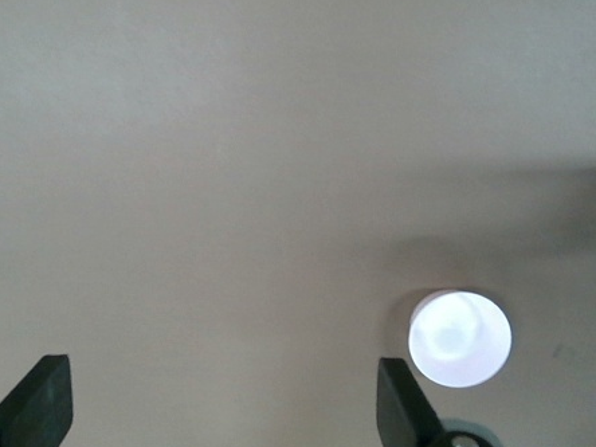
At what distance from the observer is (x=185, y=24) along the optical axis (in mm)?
588

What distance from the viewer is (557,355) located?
685 millimetres

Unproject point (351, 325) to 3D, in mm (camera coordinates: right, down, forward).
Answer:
(65, 128, 671)

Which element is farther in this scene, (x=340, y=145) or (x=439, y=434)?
(x=340, y=145)

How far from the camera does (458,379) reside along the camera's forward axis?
0.669 m

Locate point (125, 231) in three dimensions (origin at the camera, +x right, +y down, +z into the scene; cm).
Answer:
(-21.7, 1.0, 63.9)

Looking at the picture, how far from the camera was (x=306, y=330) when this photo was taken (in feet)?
2.201

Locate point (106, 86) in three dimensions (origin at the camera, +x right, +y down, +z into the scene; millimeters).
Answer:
(-230, -165, 601)

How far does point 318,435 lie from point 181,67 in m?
0.501

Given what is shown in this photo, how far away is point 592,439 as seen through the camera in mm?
710

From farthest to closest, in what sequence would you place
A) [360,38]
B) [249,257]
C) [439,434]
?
[249,257]
[360,38]
[439,434]

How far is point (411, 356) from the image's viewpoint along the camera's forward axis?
67.9cm

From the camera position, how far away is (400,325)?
2.205 ft

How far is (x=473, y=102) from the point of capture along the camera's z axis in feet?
2.021

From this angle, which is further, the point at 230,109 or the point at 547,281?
the point at 547,281

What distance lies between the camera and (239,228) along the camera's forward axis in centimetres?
64.1

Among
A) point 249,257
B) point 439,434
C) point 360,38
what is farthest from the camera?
point 249,257

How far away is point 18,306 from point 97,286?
11.1cm

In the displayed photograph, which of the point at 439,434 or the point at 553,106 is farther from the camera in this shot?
the point at 553,106

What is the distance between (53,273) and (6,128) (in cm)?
19.1

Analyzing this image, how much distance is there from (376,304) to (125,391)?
1.141 ft

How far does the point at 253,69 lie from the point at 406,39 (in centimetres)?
18.0

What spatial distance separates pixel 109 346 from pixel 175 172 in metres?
0.247
